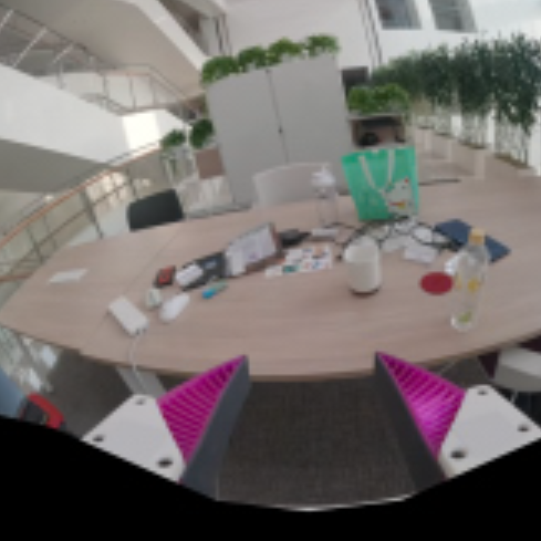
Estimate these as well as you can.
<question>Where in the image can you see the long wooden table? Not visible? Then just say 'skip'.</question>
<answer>(270, 310)</answer>
